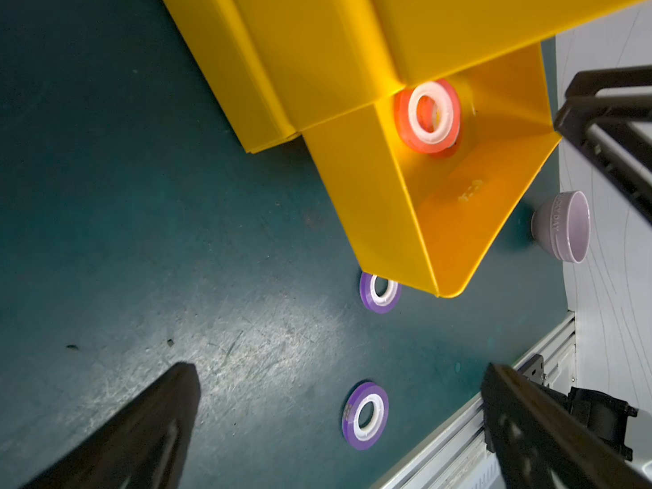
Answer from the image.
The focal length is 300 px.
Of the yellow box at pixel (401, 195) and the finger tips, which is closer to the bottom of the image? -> The finger tips.
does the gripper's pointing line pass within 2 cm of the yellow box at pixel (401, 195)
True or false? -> False.
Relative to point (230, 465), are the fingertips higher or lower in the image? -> Higher.
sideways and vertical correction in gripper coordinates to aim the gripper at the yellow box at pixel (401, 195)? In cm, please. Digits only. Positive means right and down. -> (2.5, -3.5)
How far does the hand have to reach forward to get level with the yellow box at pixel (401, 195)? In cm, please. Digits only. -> 5.9
